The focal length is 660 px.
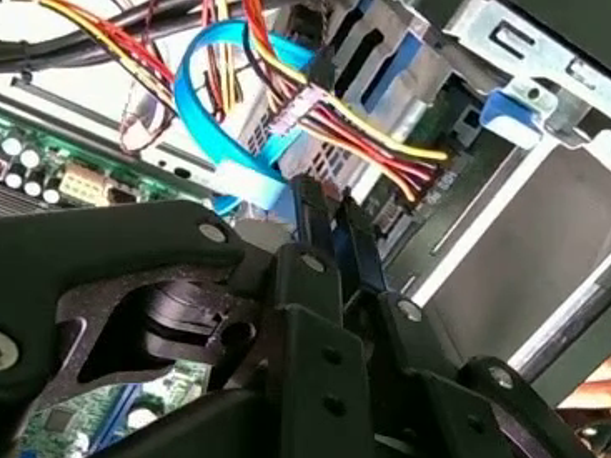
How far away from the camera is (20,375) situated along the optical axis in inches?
2.63

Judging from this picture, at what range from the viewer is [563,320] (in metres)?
0.224

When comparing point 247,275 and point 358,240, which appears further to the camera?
point 358,240

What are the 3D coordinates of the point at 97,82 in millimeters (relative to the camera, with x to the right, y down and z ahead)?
(-100, -70, 315)

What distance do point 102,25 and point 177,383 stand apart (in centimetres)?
24.9

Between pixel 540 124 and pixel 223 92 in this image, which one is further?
pixel 223 92

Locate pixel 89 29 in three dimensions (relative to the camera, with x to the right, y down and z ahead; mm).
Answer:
(-78, -71, 238)

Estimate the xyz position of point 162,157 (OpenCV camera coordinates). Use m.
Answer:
(-0.074, -0.037, 0.341)

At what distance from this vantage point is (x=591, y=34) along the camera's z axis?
0.164m

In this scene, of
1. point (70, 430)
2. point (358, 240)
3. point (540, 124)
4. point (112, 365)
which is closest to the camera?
point (112, 365)

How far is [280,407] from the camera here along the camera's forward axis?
0.264ft

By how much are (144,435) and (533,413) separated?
0.234ft

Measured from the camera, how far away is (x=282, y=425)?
0.076 m

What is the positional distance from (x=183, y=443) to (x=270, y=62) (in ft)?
0.391

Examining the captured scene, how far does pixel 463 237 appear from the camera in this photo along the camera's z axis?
215 millimetres

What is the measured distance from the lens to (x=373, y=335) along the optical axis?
0.403 ft

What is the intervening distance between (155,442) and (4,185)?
279 mm

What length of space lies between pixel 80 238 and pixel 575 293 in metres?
0.175

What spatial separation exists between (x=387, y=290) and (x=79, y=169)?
23.3 centimetres

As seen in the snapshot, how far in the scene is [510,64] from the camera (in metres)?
0.170

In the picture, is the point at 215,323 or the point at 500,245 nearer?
the point at 215,323

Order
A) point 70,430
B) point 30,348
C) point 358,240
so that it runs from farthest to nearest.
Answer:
1. point 70,430
2. point 358,240
3. point 30,348

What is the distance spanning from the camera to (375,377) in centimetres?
11.5
